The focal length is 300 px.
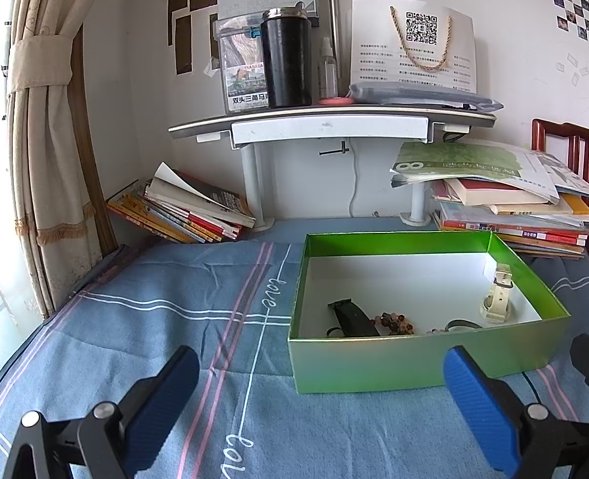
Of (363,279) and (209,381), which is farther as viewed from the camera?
(363,279)

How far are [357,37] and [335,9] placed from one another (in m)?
0.137

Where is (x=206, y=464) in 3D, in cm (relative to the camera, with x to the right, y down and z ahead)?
(-7.9, 18.5, 19.4)

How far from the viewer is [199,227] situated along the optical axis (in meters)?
0.578

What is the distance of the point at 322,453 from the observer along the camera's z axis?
0.202m

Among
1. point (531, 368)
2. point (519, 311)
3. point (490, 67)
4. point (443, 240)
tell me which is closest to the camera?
point (531, 368)

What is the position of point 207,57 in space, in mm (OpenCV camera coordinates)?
(-204, -414, 579)

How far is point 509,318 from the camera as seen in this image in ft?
0.981

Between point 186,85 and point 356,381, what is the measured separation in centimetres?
68.3

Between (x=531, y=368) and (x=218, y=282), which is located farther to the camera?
(x=218, y=282)

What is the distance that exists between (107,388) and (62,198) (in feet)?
1.157

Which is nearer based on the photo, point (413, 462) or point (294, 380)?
point (413, 462)

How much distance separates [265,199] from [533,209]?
56.1 cm

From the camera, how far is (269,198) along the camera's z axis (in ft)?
2.330

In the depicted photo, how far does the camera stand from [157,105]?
634 mm

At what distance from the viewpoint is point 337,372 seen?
9.52 inches

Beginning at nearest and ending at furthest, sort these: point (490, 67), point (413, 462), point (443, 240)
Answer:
point (413, 462) < point (443, 240) < point (490, 67)

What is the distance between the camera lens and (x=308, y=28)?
1.225ft

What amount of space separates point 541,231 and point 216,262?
0.586m

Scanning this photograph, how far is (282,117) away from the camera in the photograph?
35.5 cm

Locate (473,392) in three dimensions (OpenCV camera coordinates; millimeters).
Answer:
(57, 49, 76)

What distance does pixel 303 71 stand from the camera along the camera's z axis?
39.7 centimetres

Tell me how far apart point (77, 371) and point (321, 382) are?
316 mm
